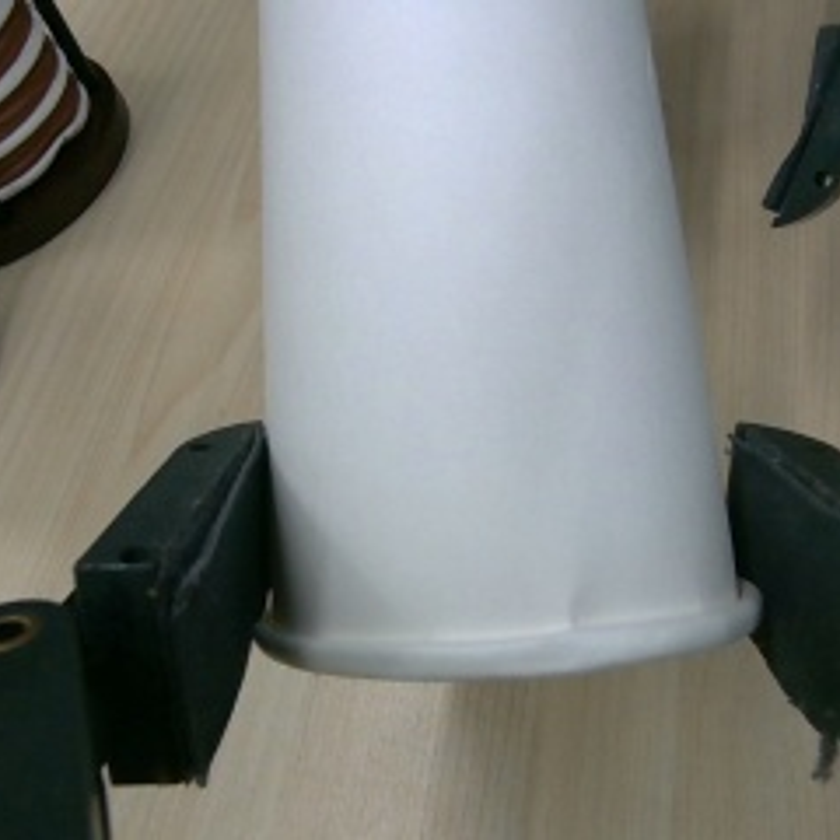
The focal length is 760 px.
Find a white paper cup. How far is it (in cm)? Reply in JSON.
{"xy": [505, 544], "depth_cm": 7.4}
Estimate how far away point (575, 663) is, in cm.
7.1
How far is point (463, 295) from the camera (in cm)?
7.6
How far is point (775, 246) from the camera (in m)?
0.204
